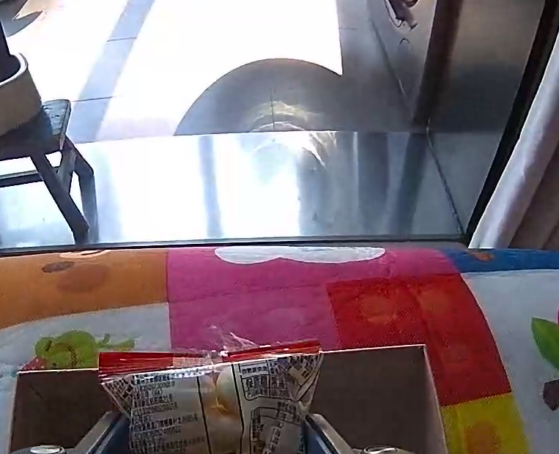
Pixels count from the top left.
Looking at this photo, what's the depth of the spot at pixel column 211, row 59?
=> 135 centimeters
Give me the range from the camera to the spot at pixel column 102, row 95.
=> 126 centimeters
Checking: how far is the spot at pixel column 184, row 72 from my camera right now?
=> 131 centimeters
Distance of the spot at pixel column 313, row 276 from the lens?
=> 33 centimeters
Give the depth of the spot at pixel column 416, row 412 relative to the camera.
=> 24 centimeters
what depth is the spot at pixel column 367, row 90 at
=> 128 centimeters
